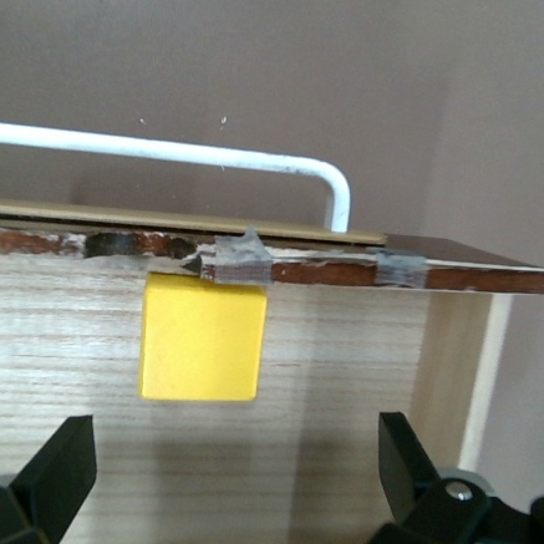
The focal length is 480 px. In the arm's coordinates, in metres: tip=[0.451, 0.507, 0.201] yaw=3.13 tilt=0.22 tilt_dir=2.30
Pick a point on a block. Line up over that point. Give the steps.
Block: pixel (206, 336)
Spot straight below the gripper: (230, 377)
Error right in the image ≈ -0.008 m
Error up in the image ≈ 0.019 m
Image right, in the arm's axes = (cos(yaw), sin(yaw)) = (cos(3.13), sin(3.13)) = (-1.000, 0.012)
Image up, in the arm's axes = (-sin(yaw), cos(yaw)) = (-0.012, -1.000)
Move = error right * image right + error up * image up = -0.008 * (-1.000, 0.012) + 0.019 * (-0.012, -1.000) = (0.008, -0.019) m
Goal = tip + move = (0.451, 0.507) + (0.008, -0.019) = (0.459, 0.488) m
Distance to move = sqrt(0.008^2 + (-0.019)^2) = 0.021 m
Lined up already (within 0.02 m)? 0.021 >= 0.02, so no
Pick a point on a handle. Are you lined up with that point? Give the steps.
Handle: pixel (143, 152)
Spot straight below the gripper: (230, 377)
Error right in the image ≈ -0.029 m
Error up in the image ≈ 0.087 m
Image right, in the arm's axes = (cos(yaw), sin(yaw)) = (cos(3.13), sin(3.13)) = (-1.000, 0.012)
Image up, in the arm's axes = (-sin(yaw), cos(yaw)) = (-0.012, -1.000)
Move = error right * image right + error up * image up = -0.029 * (-1.000, 0.012) + 0.087 * (-0.012, -1.000) = (0.028, -0.087) m
Goal = tip + move = (0.451, 0.507) + (0.028, -0.087) = (0.479, 0.420) m
Distance to move = sqrt(0.028^2 + (-0.087)^2) = 0.091 m
Lined up (within 0.02 m)? 0.091 >= 0.02, so no
